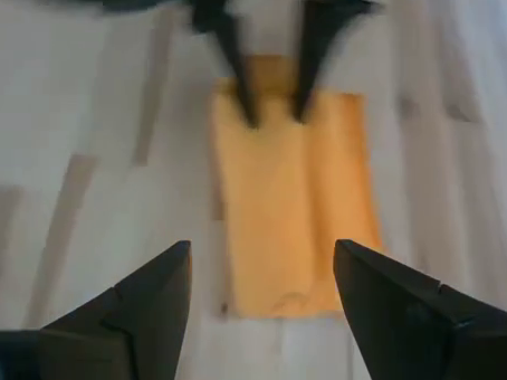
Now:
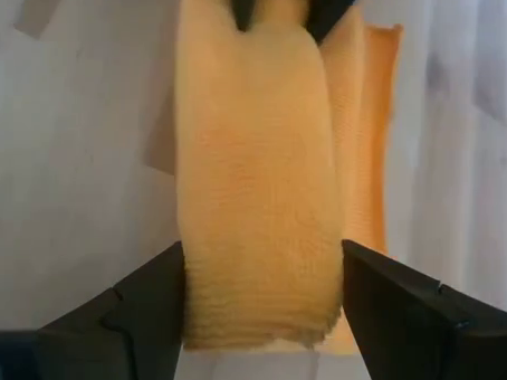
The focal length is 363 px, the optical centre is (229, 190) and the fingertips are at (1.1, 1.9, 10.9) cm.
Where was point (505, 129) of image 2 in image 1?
[481, 127]
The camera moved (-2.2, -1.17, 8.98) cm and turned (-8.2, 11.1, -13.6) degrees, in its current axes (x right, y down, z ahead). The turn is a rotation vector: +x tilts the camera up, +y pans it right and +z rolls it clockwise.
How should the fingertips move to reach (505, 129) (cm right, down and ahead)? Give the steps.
Match in image 1: (481, 127)
Lens distortion: small
Without the rotation = (481, 127) rotated by (8.2, -11.1, 13.6) degrees = (405, 131)
Disparity in x = 405 - 505 = -100 px
Pixels from centre = 405 - 229 = 176 px
Depth = (focal length × move right - pixels from centre × move ahead) / disparity = (363 × (-2.2) - 176 × 8.98) / (-100) = (-798.6 - 1580.48) / (-100) = -2379.08 / (-100) = 23.8 cm
Right of the camera ≈ 18.3 cm
Down from the camera ≈ -4.1 cm
From the fingertips = (right, down, depth) - fingertips = (18.3, -4.1, 23.8) - (1.1, 1.9, 10.9) = (17.2, -6.0, 12.9) cm
Between the fingers? no
